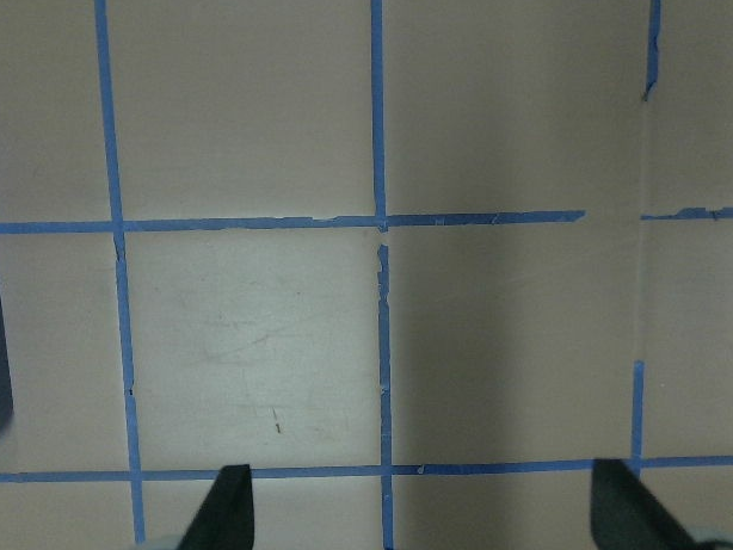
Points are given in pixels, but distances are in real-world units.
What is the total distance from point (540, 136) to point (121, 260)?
39.8 centimetres

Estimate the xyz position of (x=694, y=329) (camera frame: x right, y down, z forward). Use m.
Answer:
(0.307, 0.051, 0.514)

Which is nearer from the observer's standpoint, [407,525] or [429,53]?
[429,53]

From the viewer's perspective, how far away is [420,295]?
0.513 metres

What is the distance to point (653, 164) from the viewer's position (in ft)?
1.628

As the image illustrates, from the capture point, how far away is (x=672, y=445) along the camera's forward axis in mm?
527

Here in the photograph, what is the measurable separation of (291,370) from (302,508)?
0.138m

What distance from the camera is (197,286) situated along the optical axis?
0.514 meters

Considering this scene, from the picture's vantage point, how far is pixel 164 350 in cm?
52.2

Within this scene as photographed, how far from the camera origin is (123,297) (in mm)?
516

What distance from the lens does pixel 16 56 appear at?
0.492 meters

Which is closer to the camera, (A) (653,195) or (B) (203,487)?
(A) (653,195)

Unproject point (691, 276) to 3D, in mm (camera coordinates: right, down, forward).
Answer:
(301, 1, 508)

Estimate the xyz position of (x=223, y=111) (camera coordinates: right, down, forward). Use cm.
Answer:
(-12.7, -14.6, 49.6)

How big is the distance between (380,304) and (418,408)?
0.107 m

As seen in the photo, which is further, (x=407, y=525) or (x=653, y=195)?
(x=407, y=525)

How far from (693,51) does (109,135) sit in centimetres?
52.4

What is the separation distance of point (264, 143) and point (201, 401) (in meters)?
0.248

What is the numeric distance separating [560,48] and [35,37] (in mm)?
463

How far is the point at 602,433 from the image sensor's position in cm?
52.6

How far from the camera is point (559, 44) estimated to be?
0.485m
